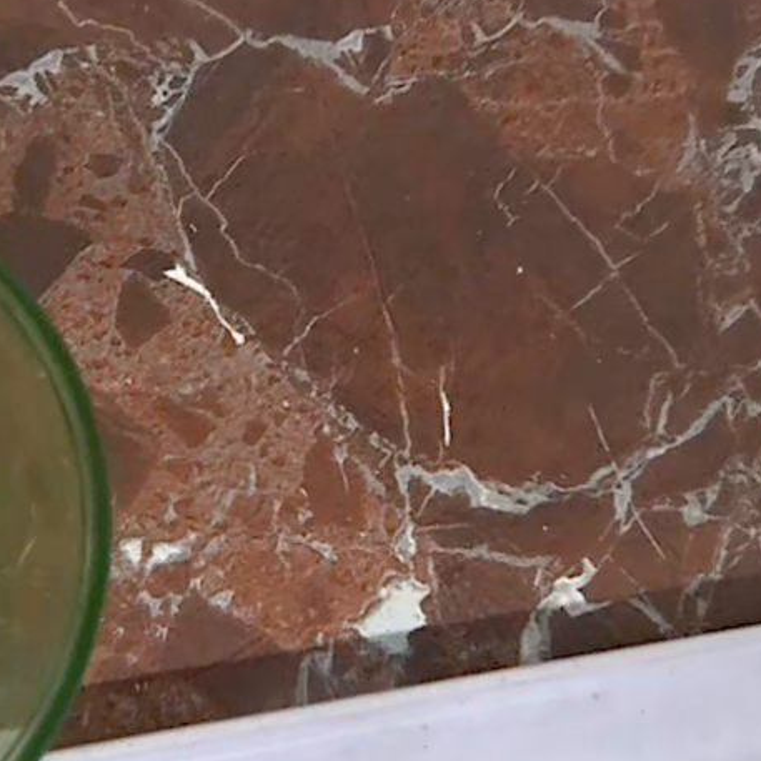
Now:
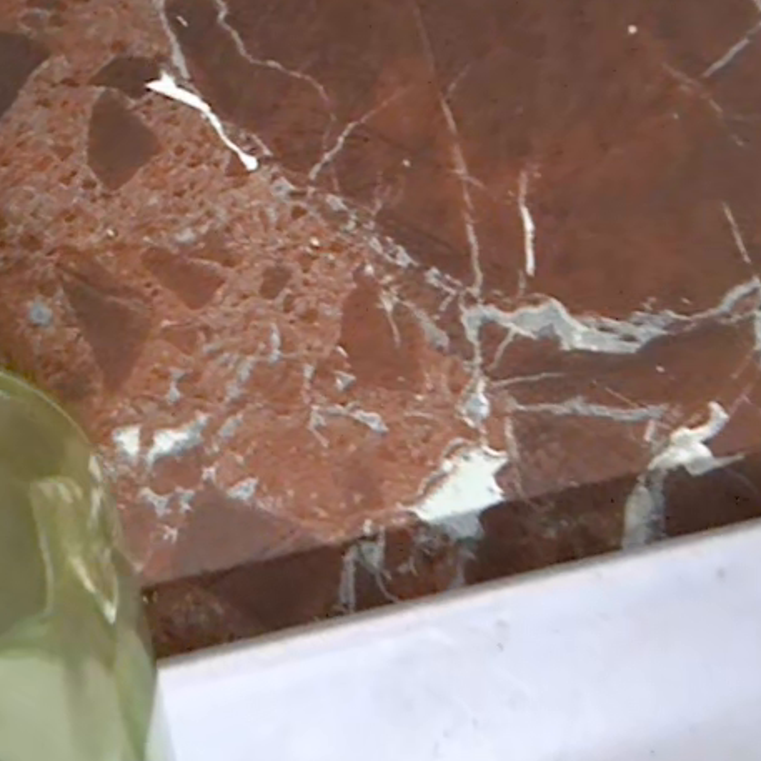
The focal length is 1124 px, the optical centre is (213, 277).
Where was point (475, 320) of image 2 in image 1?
[406, 477]
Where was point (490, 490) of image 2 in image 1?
[416, 615]
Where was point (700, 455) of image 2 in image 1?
[576, 600]
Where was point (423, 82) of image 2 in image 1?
[369, 292]
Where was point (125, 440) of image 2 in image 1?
[130, 549]
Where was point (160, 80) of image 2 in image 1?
[174, 270]
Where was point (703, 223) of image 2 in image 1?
[574, 418]
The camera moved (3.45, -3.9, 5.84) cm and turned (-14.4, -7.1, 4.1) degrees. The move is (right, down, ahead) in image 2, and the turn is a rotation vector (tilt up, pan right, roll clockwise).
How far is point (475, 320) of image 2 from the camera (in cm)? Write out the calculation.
Match in image 1: (406, 477)
Lens distortion: small, but non-square pixels can throw off triangulation
Depth ≈ 23.7 cm
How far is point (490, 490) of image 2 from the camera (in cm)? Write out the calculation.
Match in image 1: (416, 615)
Lens distortion: small, but non-square pixels can throw off triangulation
Depth ≈ 23.7 cm
